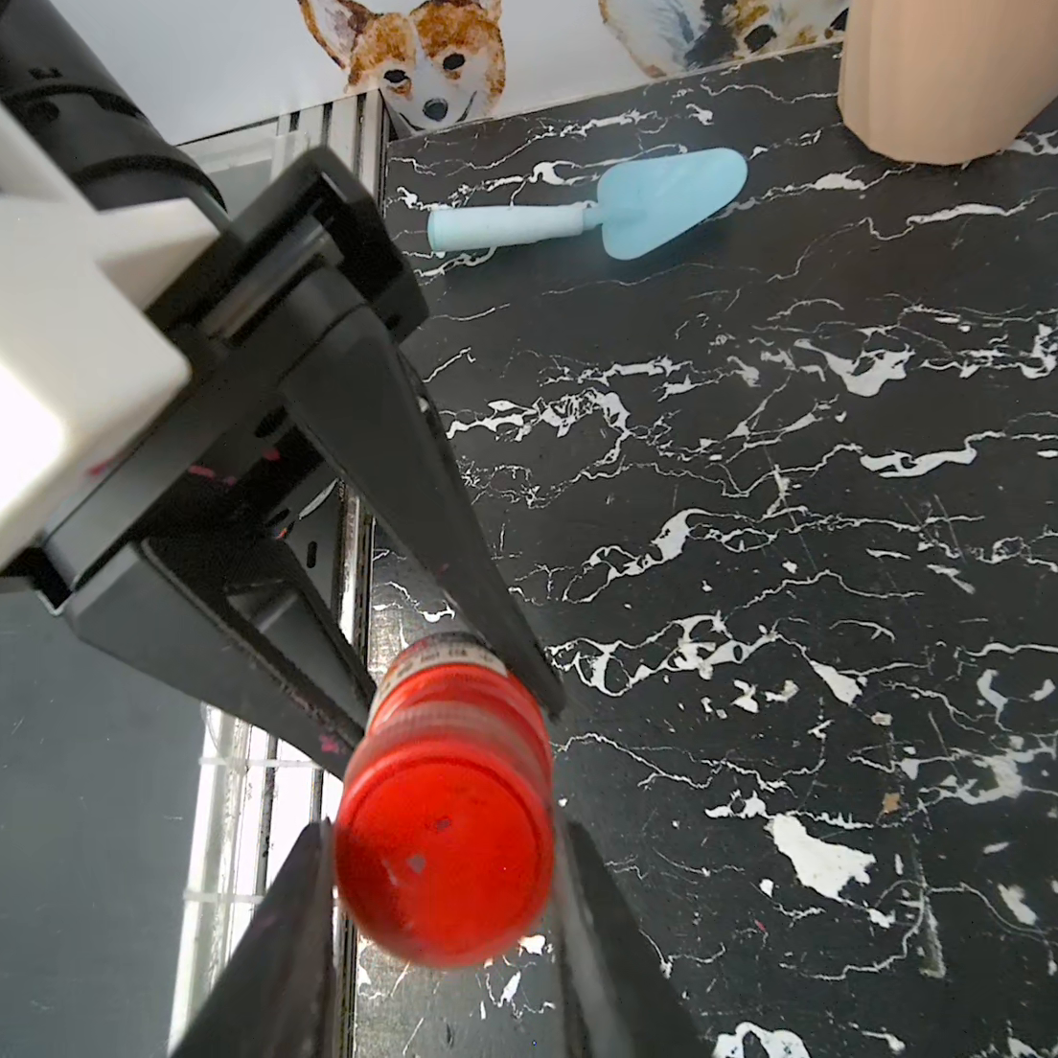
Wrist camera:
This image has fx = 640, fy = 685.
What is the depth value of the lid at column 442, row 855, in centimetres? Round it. 9
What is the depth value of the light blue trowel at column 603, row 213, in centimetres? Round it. 42
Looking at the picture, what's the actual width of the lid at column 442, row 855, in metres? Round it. 0.03
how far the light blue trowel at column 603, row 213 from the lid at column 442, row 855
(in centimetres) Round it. 41
